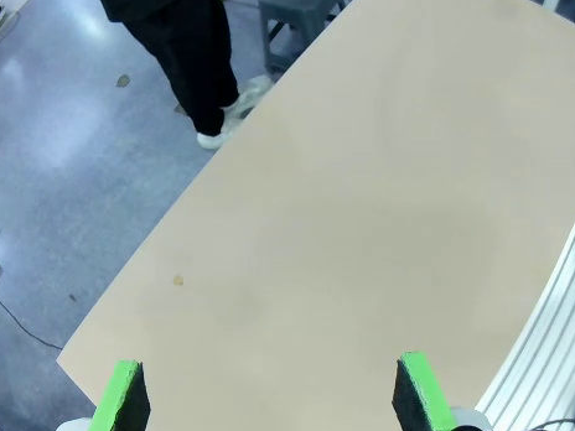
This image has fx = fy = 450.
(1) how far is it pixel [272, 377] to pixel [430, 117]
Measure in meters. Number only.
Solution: 0.518
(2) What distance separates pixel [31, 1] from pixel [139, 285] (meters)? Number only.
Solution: 3.193
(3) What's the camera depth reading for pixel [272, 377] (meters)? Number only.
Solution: 0.639
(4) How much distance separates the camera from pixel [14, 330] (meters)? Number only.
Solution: 1.735
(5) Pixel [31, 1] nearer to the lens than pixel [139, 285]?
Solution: no
